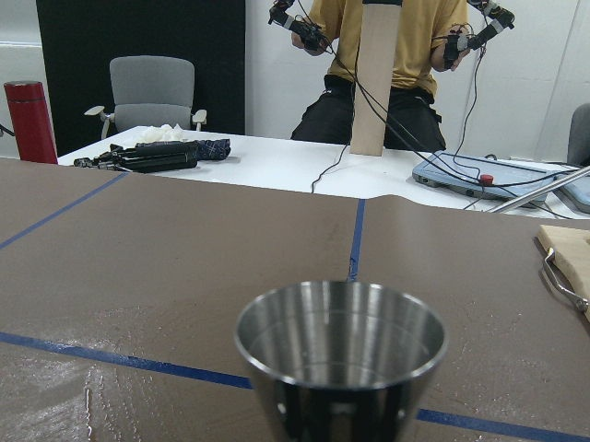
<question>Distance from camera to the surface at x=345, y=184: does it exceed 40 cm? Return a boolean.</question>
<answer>true</answer>
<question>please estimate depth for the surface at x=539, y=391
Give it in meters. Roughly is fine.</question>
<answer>Close to 0.33 m.</answer>
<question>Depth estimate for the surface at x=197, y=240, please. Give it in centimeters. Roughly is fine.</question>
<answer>53 cm from the camera.</answer>
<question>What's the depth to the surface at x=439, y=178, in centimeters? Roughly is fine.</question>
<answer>The depth is 101 cm.</answer>
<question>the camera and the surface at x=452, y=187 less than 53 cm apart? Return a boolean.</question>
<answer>false</answer>
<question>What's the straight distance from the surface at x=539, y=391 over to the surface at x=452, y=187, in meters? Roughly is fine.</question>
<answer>Somewhere around 0.72 m.</answer>
